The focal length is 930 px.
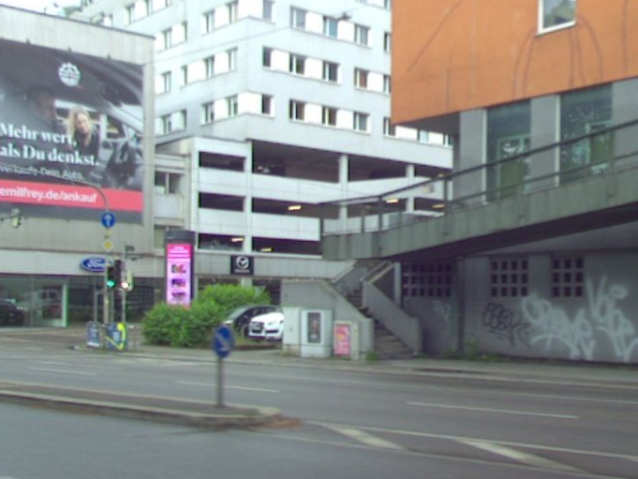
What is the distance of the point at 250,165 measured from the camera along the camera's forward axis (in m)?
66.6

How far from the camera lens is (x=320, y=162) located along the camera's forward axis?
7467cm

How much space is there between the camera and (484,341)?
1080 inches

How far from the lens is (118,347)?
1290 inches

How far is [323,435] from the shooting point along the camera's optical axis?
10.4 meters

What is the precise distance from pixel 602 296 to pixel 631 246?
1.55 m

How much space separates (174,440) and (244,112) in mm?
57366

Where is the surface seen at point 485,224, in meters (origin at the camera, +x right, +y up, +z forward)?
(4.17, 0.36, 23.22)

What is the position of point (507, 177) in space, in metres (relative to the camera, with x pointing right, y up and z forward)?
(4.60, 1.45, 22.76)

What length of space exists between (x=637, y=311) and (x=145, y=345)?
20759mm

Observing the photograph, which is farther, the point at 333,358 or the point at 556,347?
the point at 333,358

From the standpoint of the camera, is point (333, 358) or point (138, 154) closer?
point (333, 358)

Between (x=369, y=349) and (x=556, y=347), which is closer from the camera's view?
(x=556, y=347)

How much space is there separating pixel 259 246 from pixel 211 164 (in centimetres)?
1031

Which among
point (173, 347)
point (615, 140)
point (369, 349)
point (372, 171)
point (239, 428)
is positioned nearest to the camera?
point (239, 428)

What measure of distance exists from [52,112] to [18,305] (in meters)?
12.5

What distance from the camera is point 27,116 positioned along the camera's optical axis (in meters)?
56.9

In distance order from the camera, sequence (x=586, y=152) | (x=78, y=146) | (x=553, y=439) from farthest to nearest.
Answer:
(x=78, y=146)
(x=586, y=152)
(x=553, y=439)

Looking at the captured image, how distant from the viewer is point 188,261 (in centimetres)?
4221

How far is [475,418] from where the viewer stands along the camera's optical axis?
41.0 ft

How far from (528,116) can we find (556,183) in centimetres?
233

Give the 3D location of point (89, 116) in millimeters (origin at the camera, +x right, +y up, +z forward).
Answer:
(-14291, 7377, 59493)

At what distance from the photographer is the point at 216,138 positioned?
69154mm
